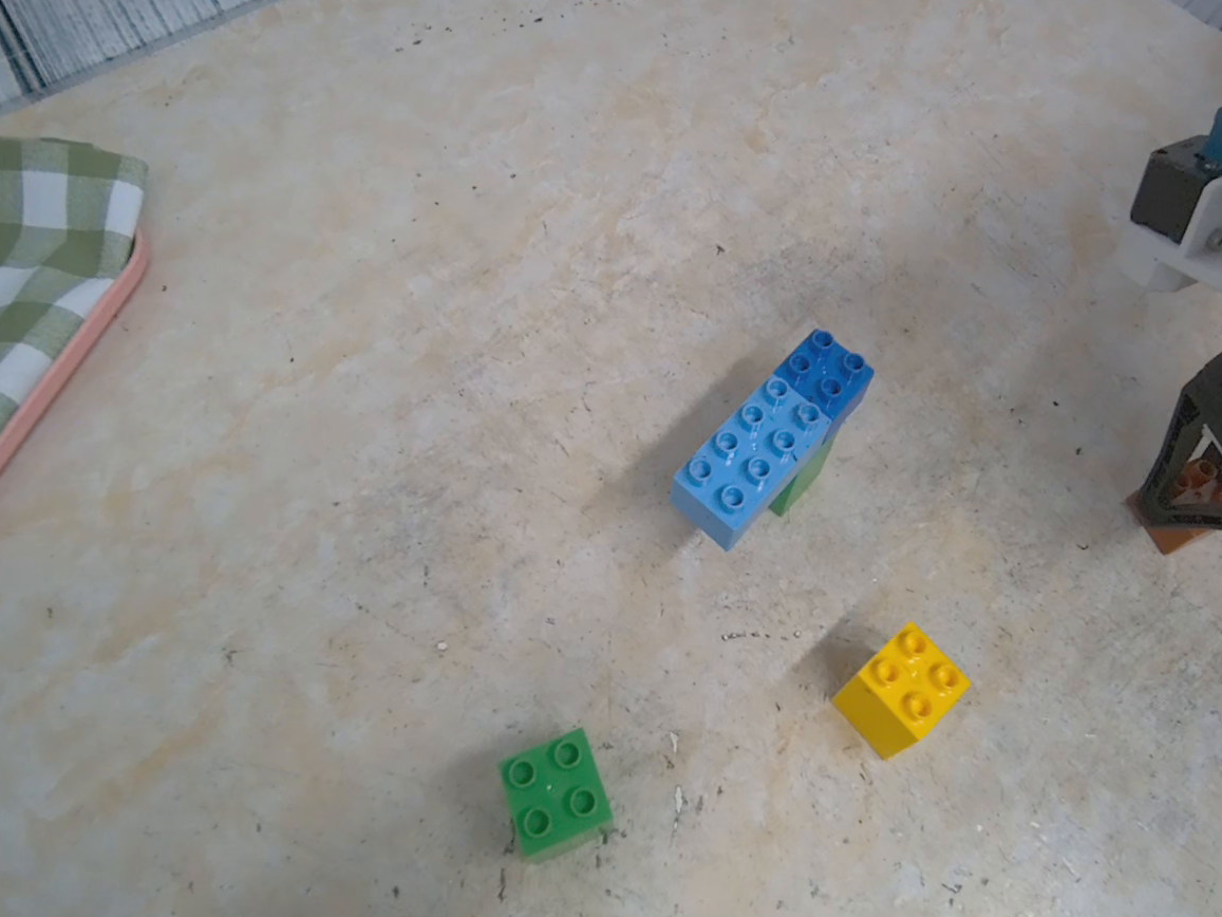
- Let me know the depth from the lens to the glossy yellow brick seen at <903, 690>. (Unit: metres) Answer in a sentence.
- Seen from the camera, the glossy yellow brick seen at <903, 690> lies at a depth of 0.263 m.
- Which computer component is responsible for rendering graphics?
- The graphics processing unit
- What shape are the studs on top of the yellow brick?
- The studs are round and cylindrical.
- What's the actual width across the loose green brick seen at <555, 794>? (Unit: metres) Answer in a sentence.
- The true width of the loose green brick seen at <555, 794> is 0.032 m.
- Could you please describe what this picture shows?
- The picture shows several colourful toy building bricks on a mottled beige surface, with a checked cloth at the left and parts of a gripper at the right.
